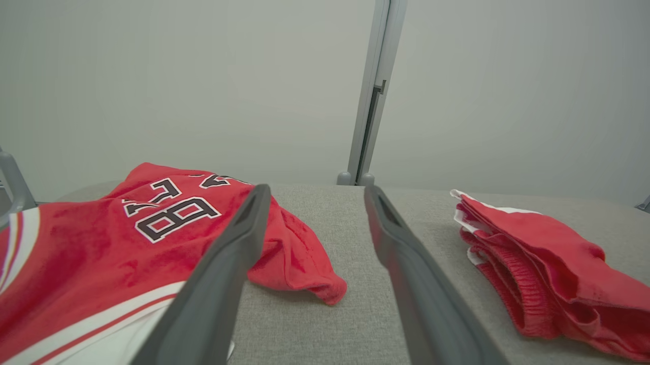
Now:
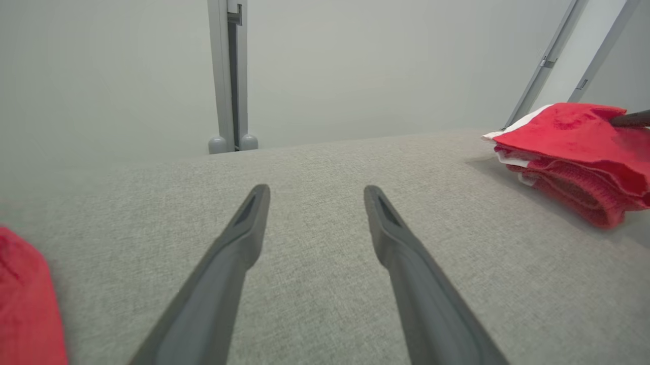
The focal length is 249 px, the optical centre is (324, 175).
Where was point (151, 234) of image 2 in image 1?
[347, 226]
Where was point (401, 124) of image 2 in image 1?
[511, 184]
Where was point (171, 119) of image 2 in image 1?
[319, 155]
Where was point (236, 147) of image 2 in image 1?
[356, 182]
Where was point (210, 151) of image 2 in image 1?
[338, 182]
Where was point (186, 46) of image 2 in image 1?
[342, 108]
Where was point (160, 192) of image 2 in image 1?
[343, 204]
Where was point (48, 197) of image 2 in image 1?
[285, 195]
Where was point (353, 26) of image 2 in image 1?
[473, 97]
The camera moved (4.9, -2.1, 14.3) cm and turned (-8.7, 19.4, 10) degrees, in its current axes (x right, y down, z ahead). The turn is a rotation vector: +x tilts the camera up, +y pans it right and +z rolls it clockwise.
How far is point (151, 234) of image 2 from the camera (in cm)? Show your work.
Match in image 1: (347, 226)
Lens distortion: small
Corrected for the turn = (347, 226) rotated by (8.7, -19.4, -10) degrees = (267, 191)
Shift in x = 267 - 151 = 116 px
Pixels from centre = 267 - 324 = -57 px
Depth = (focal length * move right - pixels from centre * move ahead) / shift = (249 * 4.9 - (-57) * 14.3) / 116 = (1220.1 - (-815.1)) / 116 = 2035.2 / 116 = 17.5 cm
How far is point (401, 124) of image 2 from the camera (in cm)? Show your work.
Match in image 1: (511, 184)
Lens distortion: small
Corrected for the turn = (511, 184) rotated by (8.7, -19.4, -10) degrees = (400, 126)
Shift in y = 126 - 124 = 2 px, too small to triangulate
Depth ~ 78.1 cm
